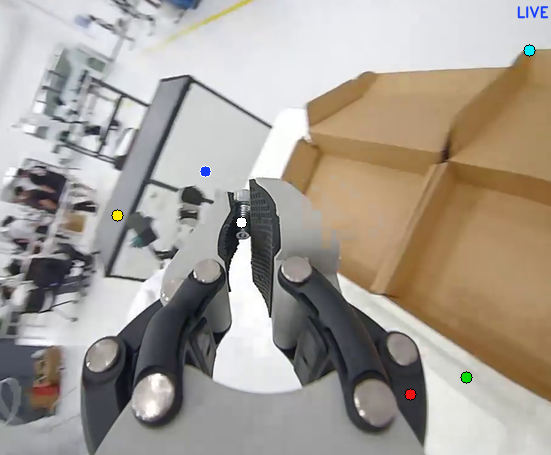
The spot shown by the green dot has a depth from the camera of 387 millimeters.
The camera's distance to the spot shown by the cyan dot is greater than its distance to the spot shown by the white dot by 305 millimeters.
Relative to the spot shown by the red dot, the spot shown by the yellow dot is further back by 909 millimeters.
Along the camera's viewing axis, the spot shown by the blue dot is 1033 millimeters out.
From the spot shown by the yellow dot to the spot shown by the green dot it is 1015 millimeters.
